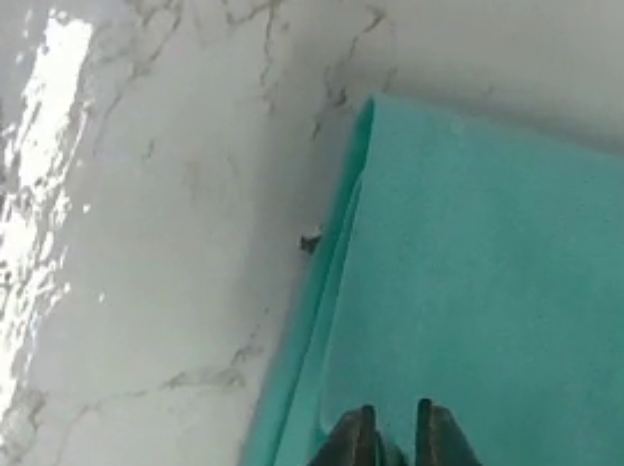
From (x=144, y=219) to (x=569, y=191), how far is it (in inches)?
3.42

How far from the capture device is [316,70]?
0.605ft

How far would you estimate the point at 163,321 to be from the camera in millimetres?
193

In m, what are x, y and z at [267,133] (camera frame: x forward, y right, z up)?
(0.186, -0.008, 0.020)

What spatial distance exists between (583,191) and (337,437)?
0.09 metres

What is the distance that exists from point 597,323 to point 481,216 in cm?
3.4

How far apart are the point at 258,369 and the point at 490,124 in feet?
0.23

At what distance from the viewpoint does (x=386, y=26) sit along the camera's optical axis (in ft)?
0.60

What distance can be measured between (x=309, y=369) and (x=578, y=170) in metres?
0.07

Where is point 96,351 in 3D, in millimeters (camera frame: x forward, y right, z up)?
(193, -45, -25)

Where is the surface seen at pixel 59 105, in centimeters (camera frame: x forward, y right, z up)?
(18.2, -4.8, 2.4)

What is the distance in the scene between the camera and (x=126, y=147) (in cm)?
18.4

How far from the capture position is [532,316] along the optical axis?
18.8 centimetres

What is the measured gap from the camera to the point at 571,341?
0.19 metres

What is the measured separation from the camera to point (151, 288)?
0.627ft

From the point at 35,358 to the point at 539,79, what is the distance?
0.391 ft

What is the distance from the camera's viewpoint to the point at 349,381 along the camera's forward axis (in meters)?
0.19

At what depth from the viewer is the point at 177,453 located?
7.86 inches
